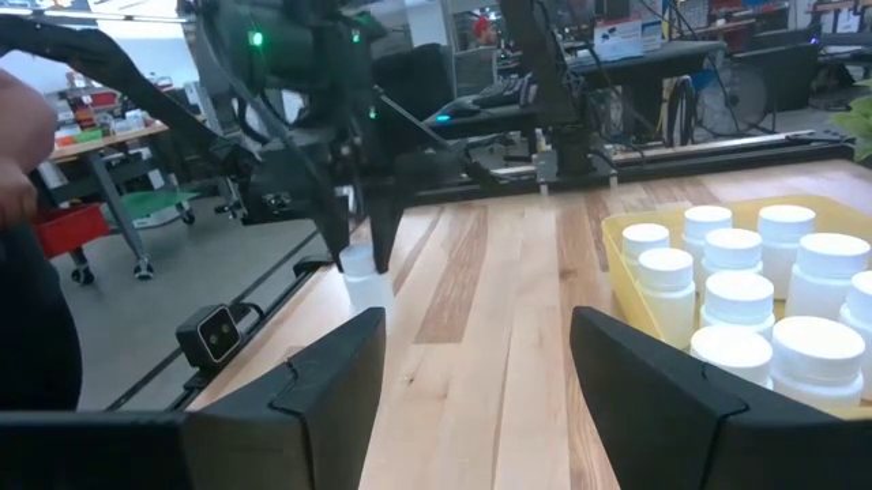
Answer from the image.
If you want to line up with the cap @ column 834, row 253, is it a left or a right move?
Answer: Right.
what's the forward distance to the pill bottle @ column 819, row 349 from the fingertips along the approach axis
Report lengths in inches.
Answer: 3.4 in.
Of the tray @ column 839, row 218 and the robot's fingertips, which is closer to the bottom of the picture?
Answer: The robot's fingertips.
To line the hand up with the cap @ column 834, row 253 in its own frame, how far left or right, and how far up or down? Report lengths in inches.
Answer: 9.7 in right and 1.9 in down.
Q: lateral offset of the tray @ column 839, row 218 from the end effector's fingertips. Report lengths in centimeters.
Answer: 31.8 cm right.
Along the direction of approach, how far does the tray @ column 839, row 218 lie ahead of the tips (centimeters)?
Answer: 25.0 cm.
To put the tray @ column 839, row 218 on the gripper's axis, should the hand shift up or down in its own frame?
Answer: Down.
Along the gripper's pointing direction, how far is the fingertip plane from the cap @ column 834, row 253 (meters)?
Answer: 0.170 m.
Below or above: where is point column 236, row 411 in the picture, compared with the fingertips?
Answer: Below.
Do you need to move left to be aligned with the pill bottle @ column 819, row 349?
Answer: No.
